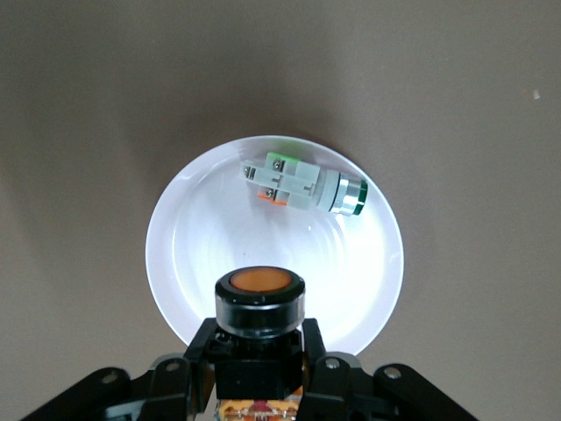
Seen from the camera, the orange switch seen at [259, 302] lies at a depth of 0.119 m.
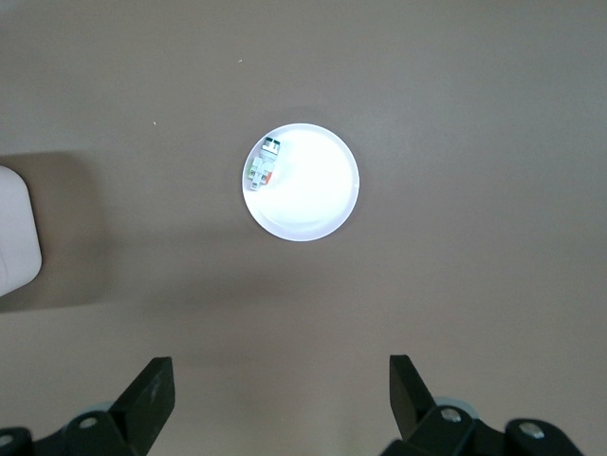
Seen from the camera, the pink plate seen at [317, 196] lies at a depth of 0.595 m.
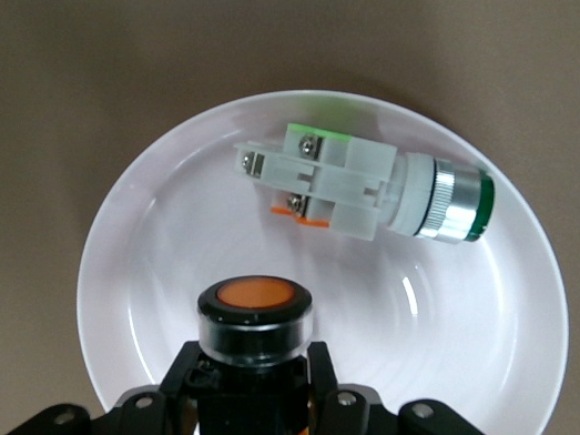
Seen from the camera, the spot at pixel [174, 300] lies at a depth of 0.184 m.
